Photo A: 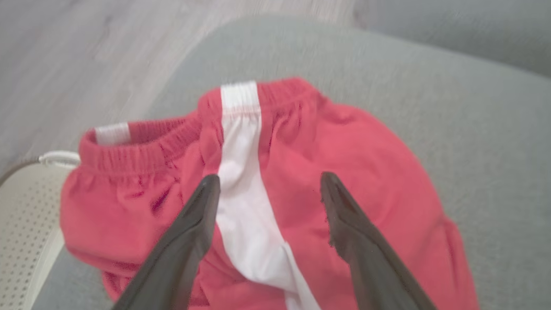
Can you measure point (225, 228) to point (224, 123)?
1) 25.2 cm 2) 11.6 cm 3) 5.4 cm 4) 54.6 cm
3)

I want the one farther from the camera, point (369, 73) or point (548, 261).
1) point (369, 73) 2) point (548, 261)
1)

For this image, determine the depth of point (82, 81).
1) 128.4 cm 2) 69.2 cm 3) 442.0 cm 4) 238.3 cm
2)

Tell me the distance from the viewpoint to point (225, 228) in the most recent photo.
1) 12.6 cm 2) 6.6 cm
1)

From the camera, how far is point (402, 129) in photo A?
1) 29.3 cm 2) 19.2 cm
2)

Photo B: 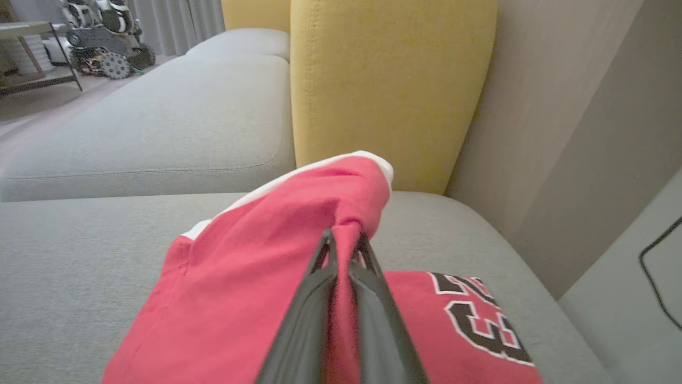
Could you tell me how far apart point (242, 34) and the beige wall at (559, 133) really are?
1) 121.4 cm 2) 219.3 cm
2)

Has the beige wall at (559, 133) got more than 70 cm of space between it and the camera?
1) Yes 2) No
2)

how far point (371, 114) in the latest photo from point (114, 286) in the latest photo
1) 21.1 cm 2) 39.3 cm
2)

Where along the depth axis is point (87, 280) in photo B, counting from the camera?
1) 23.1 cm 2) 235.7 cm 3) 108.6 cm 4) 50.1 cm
1)

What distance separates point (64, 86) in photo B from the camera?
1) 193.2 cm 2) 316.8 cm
1)

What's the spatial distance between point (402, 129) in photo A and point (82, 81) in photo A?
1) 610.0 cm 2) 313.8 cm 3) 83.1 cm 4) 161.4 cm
3)

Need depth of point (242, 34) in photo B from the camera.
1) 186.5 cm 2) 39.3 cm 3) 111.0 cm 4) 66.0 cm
1)

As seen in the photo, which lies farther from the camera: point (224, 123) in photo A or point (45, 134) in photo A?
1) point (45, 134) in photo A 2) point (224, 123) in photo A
1)

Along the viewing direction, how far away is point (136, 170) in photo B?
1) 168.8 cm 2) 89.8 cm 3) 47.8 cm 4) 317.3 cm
3)

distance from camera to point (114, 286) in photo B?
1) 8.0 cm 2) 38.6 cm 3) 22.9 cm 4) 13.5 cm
3)

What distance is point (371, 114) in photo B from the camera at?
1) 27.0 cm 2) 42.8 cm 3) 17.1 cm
2)

